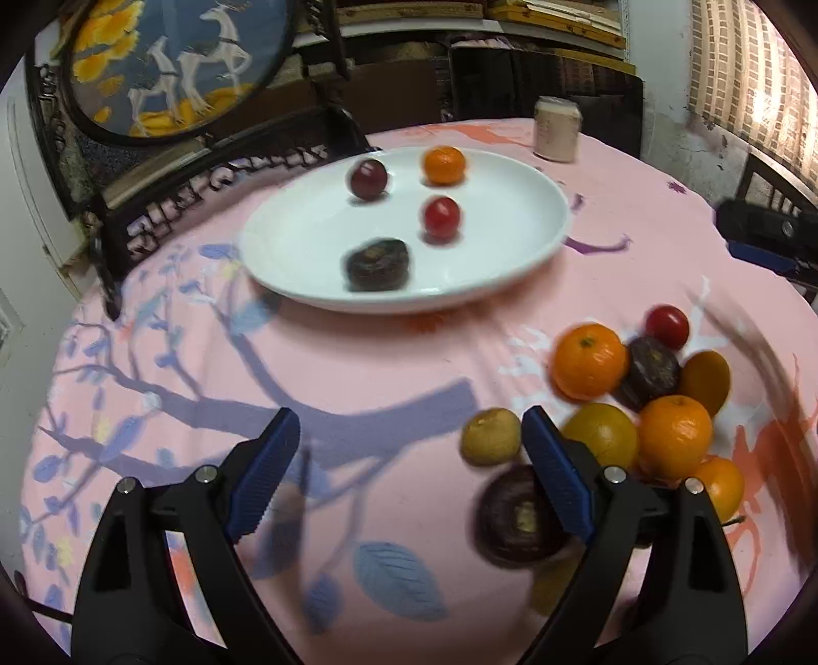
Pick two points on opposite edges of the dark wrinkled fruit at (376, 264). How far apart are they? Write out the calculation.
Real span ~ 3.6 cm
Edges: (345, 264), (408, 264)
Apparent span = 408 - 345 = 63 px
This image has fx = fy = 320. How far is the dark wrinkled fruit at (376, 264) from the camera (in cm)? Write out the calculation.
Depth = focal length * real span / apparent span = 320 * 3.6 / 63 = 18.3 cm
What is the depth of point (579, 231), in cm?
23.5
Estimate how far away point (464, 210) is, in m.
0.257
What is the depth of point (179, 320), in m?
0.204
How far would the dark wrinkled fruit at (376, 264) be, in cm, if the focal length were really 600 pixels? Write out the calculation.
Depth = focal length * real span / apparent span = 600 * 3.6 / 63 = 34.3 cm
